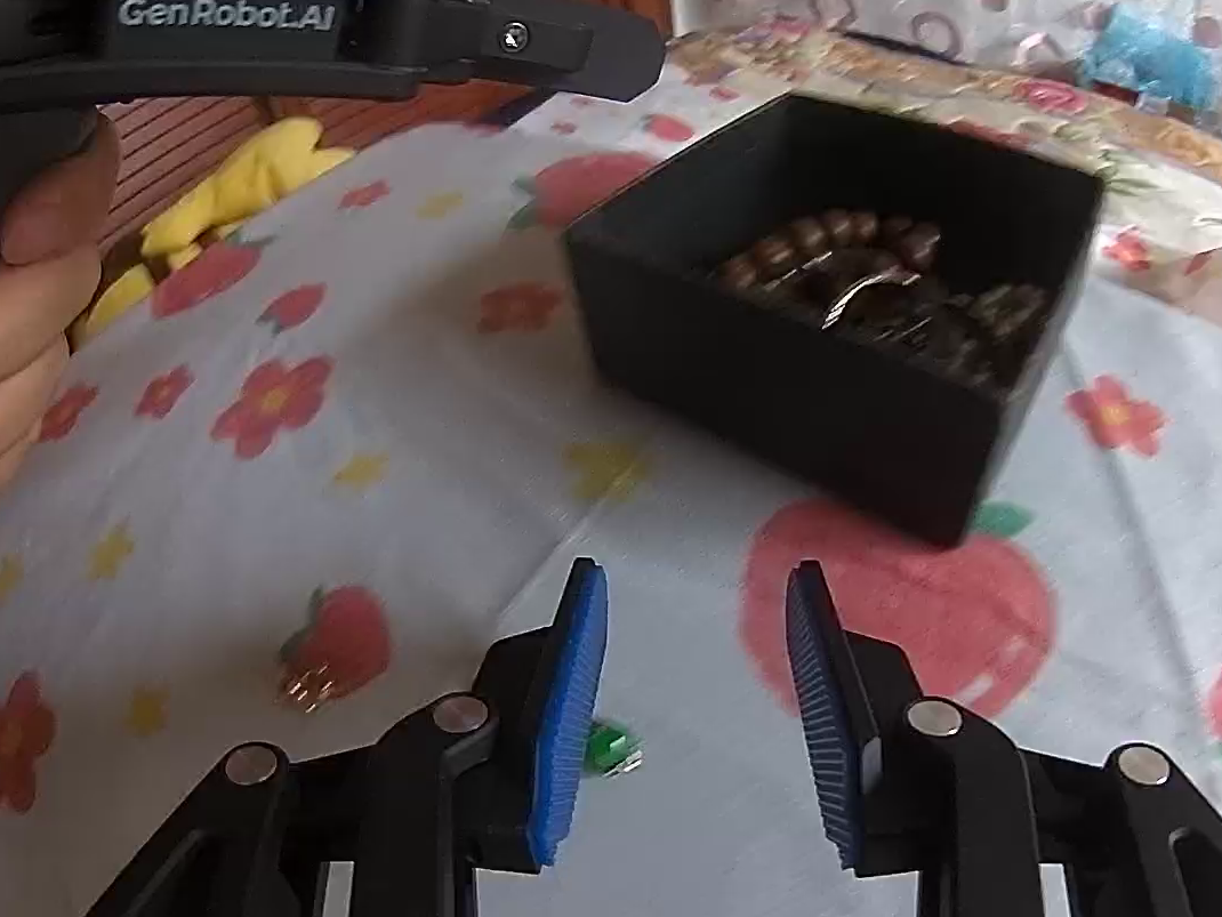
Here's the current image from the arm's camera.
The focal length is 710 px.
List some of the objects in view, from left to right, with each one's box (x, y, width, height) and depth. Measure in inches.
1. yellow plush toy: [74, 118, 278, 227]; 21.6 in
2. black open box: [564, 95, 540, 451]; 6.1 in

